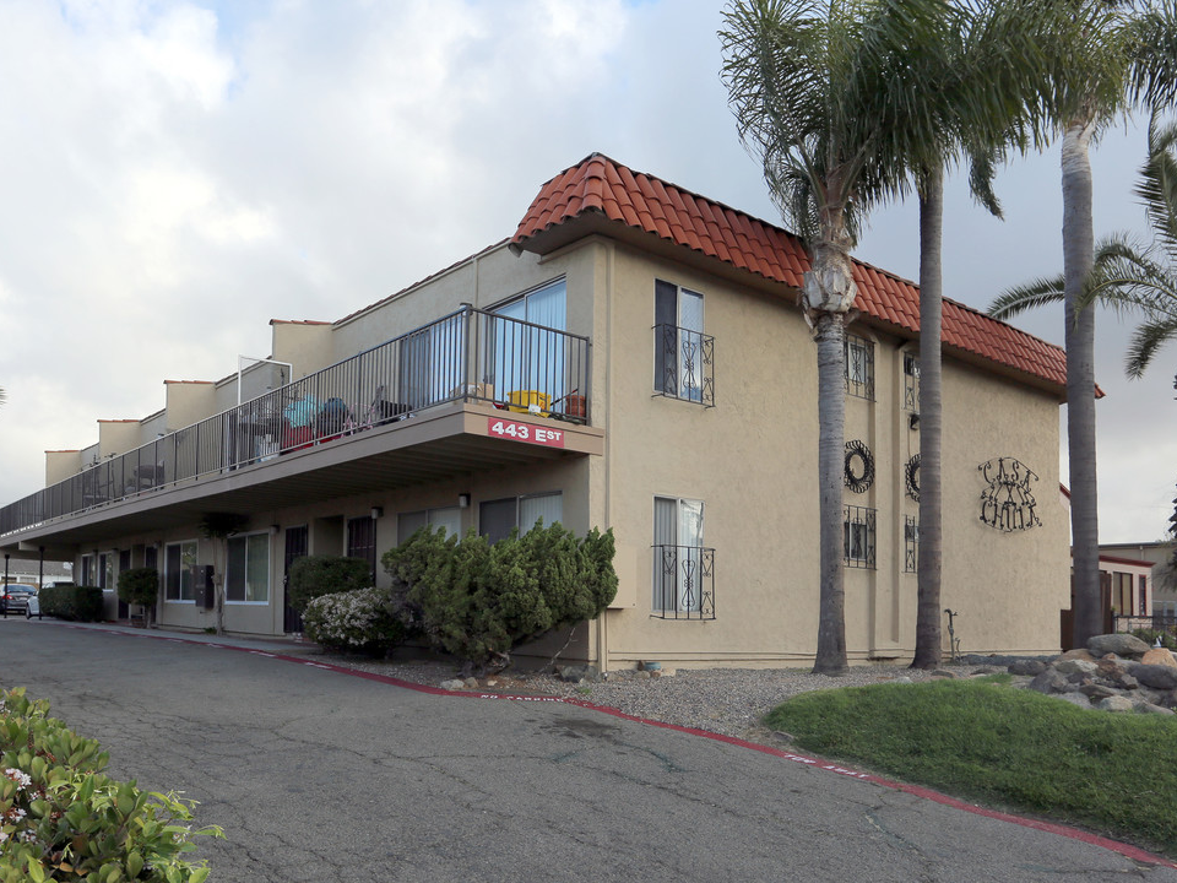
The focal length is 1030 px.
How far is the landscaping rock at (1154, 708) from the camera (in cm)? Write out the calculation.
Endpoints: (1133, 707), (1175, 712)
True size: about 36.3 cm
Size in the image = sqrt((1175 - 1133)^2 + (712 - 707)^2) = 42 px
Depth = focal length * true size / size in the image = 1030 * 36.3 / 42 = 890.2 cm
